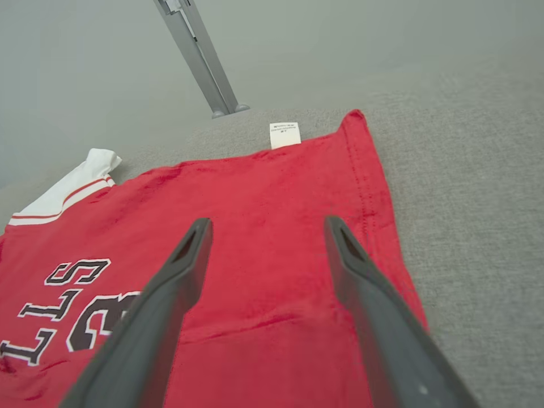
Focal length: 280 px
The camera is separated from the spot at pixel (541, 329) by 11.9 centimetres.
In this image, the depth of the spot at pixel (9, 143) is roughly 84.6 centimetres.
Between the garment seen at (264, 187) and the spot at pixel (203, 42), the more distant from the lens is the spot at pixel (203, 42).
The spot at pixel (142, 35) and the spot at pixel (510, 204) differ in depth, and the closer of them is the spot at pixel (510, 204).
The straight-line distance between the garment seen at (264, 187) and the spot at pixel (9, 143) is 107.3 centimetres.
